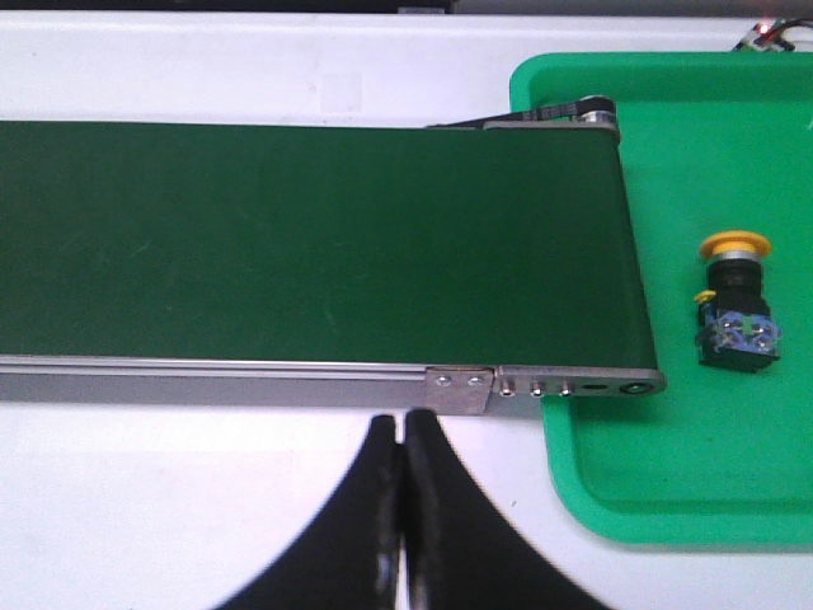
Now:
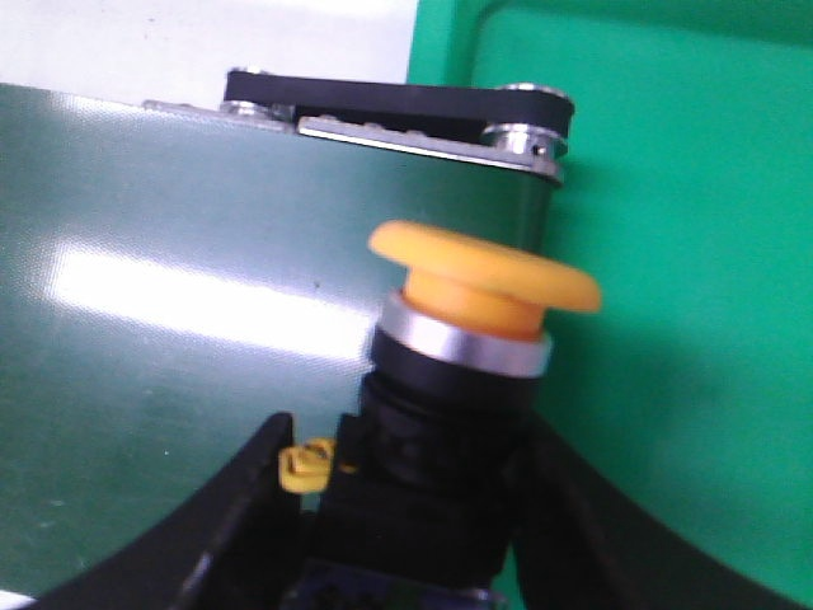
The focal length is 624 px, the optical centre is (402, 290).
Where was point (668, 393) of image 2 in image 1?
[706, 272]
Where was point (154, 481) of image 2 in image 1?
[446, 291]
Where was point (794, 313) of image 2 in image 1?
[760, 220]
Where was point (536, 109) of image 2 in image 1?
[596, 102]
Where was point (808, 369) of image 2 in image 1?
[781, 247]
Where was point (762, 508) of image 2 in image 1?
[788, 327]
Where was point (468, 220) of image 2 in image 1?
[579, 150]
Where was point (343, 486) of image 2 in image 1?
on the gripper
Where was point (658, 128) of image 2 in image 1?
[647, 144]
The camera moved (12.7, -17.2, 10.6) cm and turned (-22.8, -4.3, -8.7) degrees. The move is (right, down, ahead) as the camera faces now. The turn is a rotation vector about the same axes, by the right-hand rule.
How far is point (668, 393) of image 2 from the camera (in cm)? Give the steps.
In image 1: (706, 272)
Lens distortion: small
Without the rotation = (706, 272) rotated by (22.8, 4.3, 8.7) degrees = (815, 60)
Disparity in y = 60 - 393 = -333 px
Pixels from centre = 60 - 290 = -230 px
Depth = (focal length × move down - pixels from centre × move ahead) / disparity = (624 × (-17.2) - (-230) × 10.6) / (-333) = (-10732.8 - (-2438)) / (-333) = -8294.8 / (-333) = 24.9 cm
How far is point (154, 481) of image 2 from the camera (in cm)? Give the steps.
In image 1: (446, 291)
Lens distortion: small
Without the rotation = (446, 291) rotated by (22.8, 4.3, 8.7) degrees = (519, 40)
Disparity in y = 40 - 481 = -441 px
Pixels from centre = 40 - 290 = -250 px
Depth = (focal length × move down - pixels from centre × move ahead) / disparity = (624 × (-17.2) - (-250) × 10.6) / (-441) = (-10732.8 - (-2650)) / (-441) = -8082.8 / (-441) = 18.3 cm
